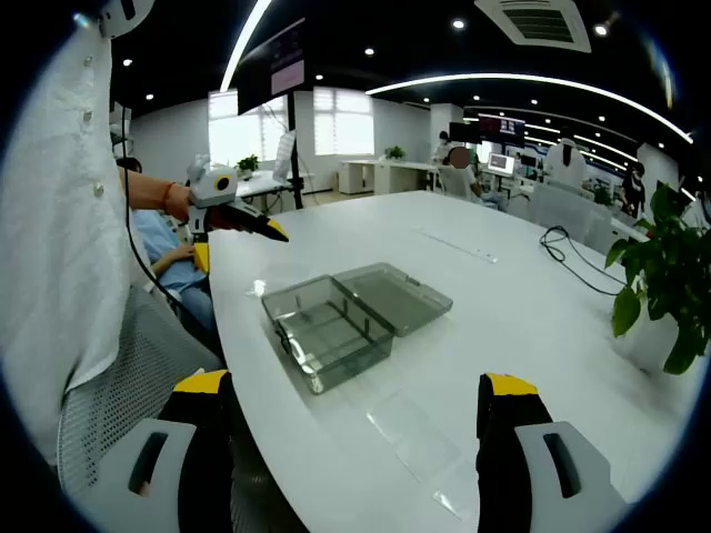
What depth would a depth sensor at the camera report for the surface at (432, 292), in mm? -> 349
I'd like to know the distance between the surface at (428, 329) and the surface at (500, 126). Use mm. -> 2749
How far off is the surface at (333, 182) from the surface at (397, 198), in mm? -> 4606
